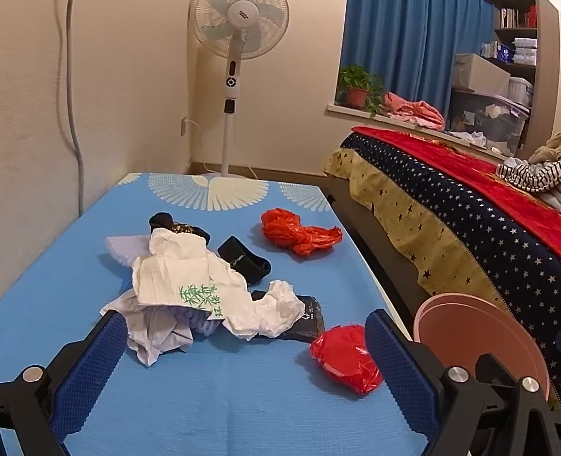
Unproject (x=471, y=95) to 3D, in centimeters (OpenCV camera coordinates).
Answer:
(165.2, -109.7, 197.3)

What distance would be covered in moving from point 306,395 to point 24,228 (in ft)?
1.21

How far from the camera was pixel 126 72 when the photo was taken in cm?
52.1

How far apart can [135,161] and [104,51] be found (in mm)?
336

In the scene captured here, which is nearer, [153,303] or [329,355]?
[153,303]

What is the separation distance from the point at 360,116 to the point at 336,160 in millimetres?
565

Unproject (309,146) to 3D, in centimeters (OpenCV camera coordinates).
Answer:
(17.2, -47.3, 169.3)

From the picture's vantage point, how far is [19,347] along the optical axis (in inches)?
7.40

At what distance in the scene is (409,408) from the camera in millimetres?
72

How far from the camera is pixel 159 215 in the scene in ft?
1.20

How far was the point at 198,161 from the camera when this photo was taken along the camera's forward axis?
163.0 centimetres

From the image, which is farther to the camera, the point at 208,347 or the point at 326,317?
the point at 326,317

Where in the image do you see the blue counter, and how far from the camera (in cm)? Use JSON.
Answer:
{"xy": [198, 445], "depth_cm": 17.3}

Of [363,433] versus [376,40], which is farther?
[376,40]

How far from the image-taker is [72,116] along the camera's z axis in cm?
32.8

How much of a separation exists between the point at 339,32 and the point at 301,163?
81.9 cm

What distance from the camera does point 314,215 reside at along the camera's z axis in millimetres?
575

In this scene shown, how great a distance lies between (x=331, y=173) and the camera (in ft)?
4.30
